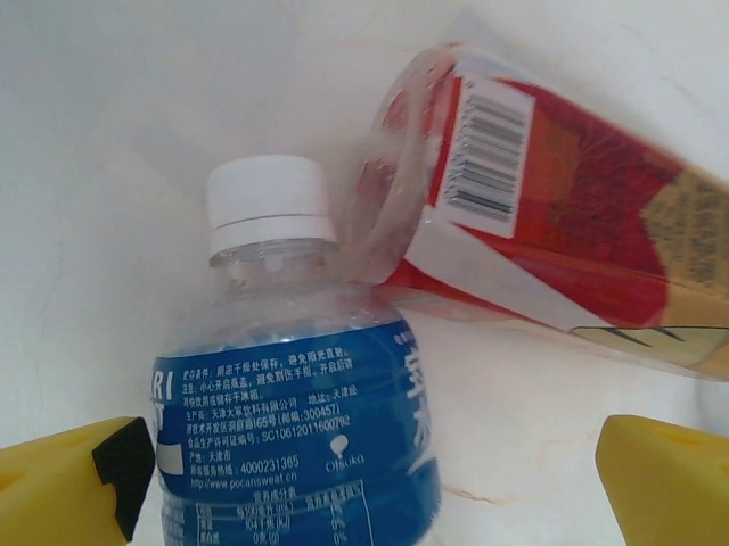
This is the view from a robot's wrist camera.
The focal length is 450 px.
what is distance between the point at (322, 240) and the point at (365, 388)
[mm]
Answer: 39 mm.
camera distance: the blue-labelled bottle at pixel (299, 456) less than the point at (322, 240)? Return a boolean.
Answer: True
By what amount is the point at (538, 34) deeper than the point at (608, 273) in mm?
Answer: 83 mm.
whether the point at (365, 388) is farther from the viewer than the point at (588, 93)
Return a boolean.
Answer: False
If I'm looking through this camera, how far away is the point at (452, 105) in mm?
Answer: 97 mm.
